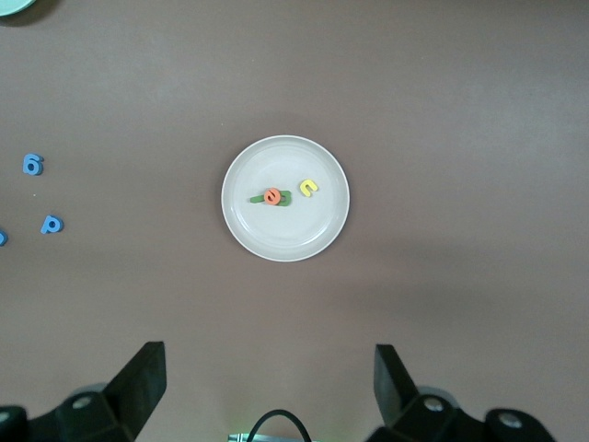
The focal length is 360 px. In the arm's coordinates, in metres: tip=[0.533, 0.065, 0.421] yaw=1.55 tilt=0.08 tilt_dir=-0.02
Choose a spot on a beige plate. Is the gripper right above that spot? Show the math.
Beige plate: pixel (276, 235)
Spot straight below the gripper: (287, 209)
Error right in the picture: about -0.018 m
Error up in the picture: about -0.041 m
Picture right, in the arm's axes = (cos(yaw), sin(yaw)) = (cos(1.55), sin(1.55)) = (0.021, 1.000)
Picture up, in the arm's axes = (-sin(yaw), cos(yaw)) = (-1.000, 0.021)
Move = error right * picture right + error up * picture up = -0.018 * (0.021, 1.000) + (-0.041) * (-1.000, 0.021) = (0.041, -0.019) m
Target = tip + move = (0.533, 0.065) + (0.041, -0.019) = (0.574, 0.046) m
Distance to move = sqrt(0.041^2 + (-0.019)^2) = 0.045 m
Lined up (within 0.02 m)? 0.045 >= 0.02, so no
